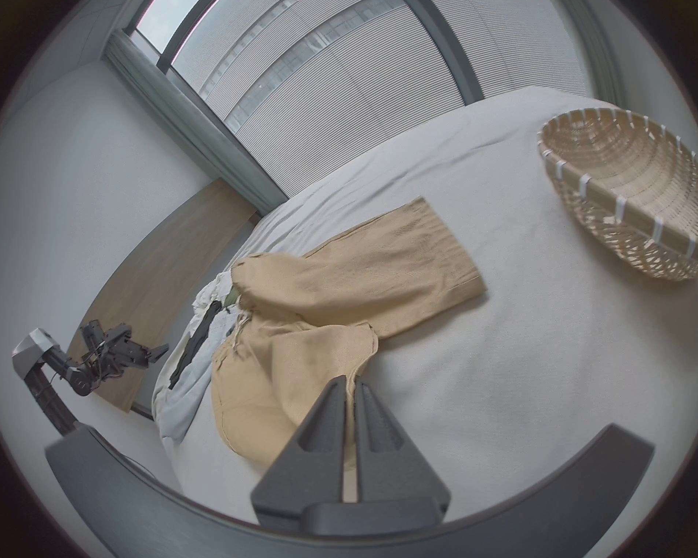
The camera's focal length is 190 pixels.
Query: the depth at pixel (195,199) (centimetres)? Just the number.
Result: 97.3
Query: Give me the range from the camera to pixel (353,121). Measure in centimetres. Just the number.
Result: 94.1
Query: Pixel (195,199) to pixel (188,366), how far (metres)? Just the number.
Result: 1.115
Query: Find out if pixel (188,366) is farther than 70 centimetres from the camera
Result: no
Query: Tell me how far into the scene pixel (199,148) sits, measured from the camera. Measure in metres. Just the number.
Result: 0.935
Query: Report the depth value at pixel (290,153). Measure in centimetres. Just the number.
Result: 113.7
